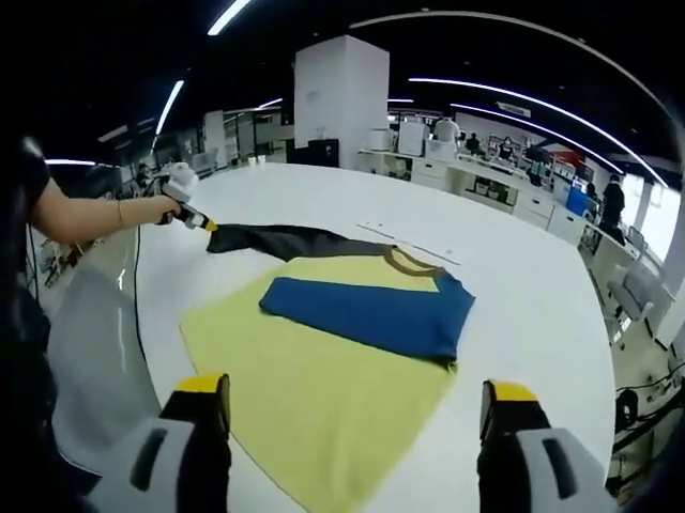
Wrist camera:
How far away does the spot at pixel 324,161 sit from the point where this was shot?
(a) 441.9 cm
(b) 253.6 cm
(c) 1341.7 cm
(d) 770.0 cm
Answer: (b) 253.6 cm
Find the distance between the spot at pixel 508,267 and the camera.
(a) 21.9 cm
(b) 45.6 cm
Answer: (b) 45.6 cm
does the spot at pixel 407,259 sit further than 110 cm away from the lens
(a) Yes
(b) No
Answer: (b) No
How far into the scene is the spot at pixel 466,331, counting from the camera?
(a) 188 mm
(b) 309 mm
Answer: (b) 309 mm
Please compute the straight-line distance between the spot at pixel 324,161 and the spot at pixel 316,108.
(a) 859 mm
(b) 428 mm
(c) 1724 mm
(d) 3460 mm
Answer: (a) 859 mm
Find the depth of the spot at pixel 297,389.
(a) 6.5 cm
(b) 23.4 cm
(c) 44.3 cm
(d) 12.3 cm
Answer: (b) 23.4 cm
